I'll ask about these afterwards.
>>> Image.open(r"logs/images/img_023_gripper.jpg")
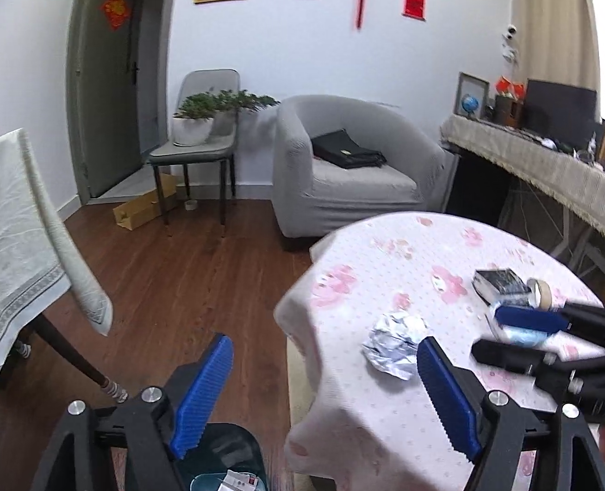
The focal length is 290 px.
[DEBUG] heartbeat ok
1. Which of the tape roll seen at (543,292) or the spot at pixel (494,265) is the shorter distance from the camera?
The tape roll seen at (543,292)
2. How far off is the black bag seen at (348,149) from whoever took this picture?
130.9 centimetres
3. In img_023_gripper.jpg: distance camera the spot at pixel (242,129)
156.8 centimetres
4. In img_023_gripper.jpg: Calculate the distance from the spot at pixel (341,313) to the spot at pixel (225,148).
113.2 centimetres
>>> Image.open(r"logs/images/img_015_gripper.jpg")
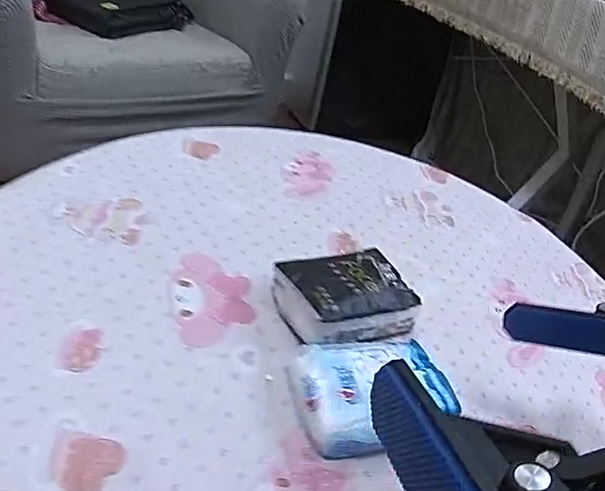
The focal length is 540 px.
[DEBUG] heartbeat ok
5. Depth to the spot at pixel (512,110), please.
155.1 centimetres
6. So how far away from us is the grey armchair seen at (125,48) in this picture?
103.2 centimetres
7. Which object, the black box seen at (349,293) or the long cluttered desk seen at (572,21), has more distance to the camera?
The long cluttered desk
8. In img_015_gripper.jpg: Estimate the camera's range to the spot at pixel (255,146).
44.7 centimetres
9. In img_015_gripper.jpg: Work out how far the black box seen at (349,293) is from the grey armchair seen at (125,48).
95.2 centimetres
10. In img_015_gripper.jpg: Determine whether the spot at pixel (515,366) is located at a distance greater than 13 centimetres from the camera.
Yes
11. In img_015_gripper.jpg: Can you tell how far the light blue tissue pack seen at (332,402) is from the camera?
23.1 centimetres
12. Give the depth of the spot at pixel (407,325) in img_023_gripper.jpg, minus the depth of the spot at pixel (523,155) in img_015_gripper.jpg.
-132.1 centimetres
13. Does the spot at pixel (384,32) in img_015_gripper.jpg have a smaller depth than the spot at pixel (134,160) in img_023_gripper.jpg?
Yes
